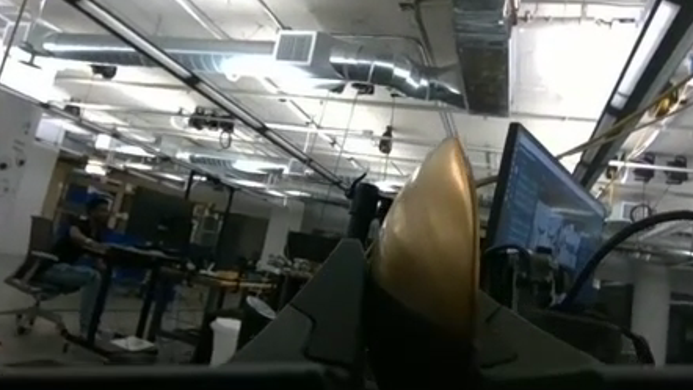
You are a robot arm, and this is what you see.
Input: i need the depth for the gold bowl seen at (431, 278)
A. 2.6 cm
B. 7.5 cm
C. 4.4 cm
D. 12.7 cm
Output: B
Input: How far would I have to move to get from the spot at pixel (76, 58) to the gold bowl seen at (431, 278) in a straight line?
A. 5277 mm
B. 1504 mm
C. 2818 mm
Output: A
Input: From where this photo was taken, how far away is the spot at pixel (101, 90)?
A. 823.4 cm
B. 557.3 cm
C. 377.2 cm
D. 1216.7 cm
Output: B
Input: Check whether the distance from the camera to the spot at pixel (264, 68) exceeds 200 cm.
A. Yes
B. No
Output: A
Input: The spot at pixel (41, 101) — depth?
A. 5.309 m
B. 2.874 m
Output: A
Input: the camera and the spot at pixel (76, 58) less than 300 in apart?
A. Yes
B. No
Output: A
